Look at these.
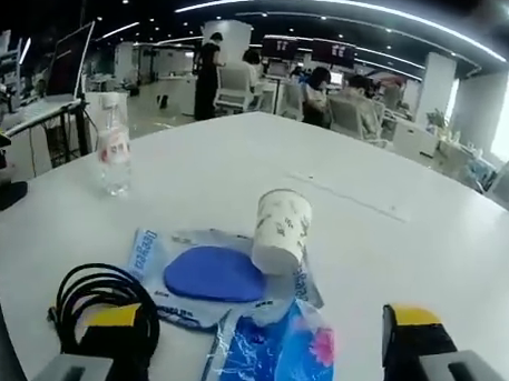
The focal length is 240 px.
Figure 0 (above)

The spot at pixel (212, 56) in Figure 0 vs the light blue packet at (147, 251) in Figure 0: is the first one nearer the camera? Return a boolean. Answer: False
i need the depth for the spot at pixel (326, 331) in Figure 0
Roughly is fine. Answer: About 17 cm.
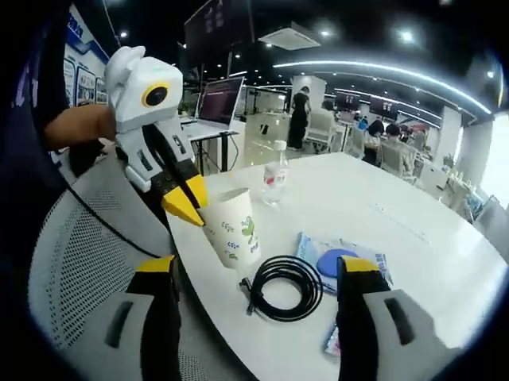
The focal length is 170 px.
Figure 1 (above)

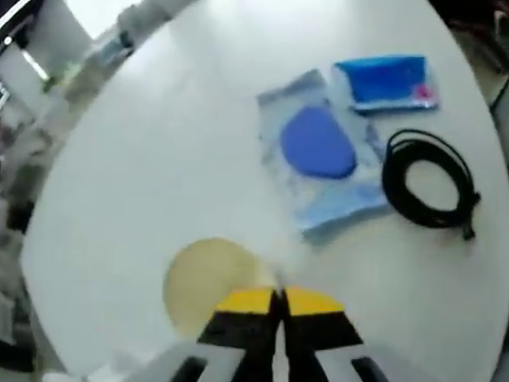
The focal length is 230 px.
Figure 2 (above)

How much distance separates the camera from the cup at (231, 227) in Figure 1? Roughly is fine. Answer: About 16 cm.
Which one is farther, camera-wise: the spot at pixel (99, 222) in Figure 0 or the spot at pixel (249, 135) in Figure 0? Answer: The spot at pixel (249, 135) in Figure 0.
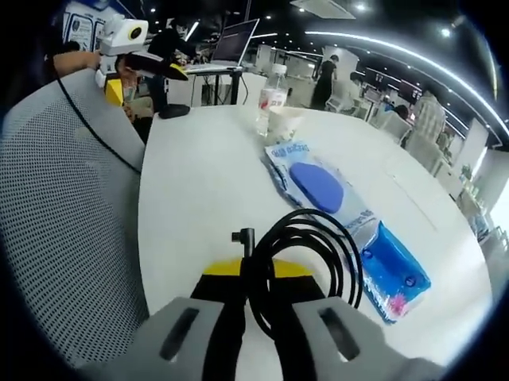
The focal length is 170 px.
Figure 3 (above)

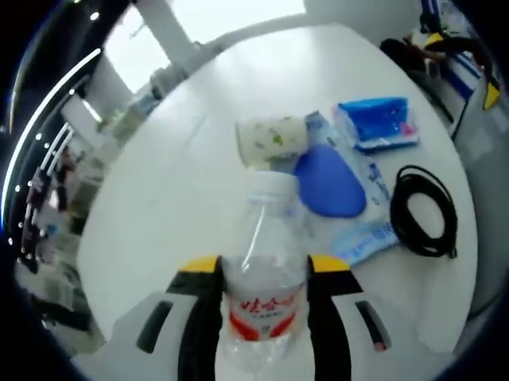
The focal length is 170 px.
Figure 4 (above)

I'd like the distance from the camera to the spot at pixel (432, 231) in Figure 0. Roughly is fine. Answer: About 38 cm.
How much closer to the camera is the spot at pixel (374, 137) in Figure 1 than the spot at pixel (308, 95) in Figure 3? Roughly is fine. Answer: 188 cm.
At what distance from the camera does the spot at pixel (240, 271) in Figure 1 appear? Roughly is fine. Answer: About 27 cm.
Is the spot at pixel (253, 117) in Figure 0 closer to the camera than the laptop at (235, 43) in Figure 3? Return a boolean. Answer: False
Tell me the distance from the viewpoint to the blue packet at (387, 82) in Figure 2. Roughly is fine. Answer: About 24 cm.
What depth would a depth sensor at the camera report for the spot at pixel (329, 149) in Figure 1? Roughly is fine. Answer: About 309 cm.
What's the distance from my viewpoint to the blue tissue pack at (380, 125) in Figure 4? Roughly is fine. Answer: About 19 cm.
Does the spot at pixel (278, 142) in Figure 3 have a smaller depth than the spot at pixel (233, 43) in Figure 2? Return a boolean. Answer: True
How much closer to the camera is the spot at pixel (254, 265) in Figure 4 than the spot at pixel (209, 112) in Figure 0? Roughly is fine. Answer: 340 cm.
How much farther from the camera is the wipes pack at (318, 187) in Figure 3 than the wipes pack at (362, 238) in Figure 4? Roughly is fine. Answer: 12 cm.
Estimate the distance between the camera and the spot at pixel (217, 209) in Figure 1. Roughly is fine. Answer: About 16 cm.
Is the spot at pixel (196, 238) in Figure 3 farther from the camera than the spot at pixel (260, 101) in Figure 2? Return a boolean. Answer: False
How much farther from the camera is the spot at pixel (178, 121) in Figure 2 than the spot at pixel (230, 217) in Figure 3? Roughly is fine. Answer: 19 cm.
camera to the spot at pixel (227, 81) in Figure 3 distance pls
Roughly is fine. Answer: About 152 cm.
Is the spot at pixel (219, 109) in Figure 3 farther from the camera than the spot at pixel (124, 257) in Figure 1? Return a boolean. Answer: True
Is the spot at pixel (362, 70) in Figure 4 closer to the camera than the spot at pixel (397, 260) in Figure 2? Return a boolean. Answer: False
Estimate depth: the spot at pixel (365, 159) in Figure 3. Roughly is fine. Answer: About 42 cm.
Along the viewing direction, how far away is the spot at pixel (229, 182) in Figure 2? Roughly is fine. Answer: About 28 cm.
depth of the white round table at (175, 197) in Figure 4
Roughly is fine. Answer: About 28 cm.
